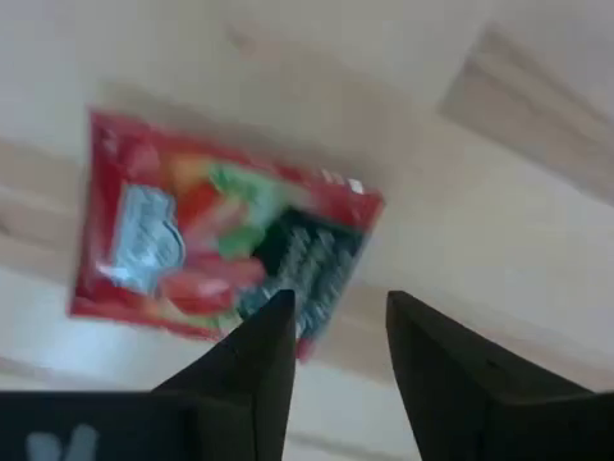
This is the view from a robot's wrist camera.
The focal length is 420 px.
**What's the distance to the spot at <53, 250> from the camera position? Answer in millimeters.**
118 millimeters.

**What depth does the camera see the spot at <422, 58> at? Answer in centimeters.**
10.2 centimeters.

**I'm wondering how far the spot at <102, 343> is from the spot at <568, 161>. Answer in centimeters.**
15.5 centimeters.

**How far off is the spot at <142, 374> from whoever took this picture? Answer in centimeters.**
14.4 centimeters.

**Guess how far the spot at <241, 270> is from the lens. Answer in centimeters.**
12.3 centimeters.

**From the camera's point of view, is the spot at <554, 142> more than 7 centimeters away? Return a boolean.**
True

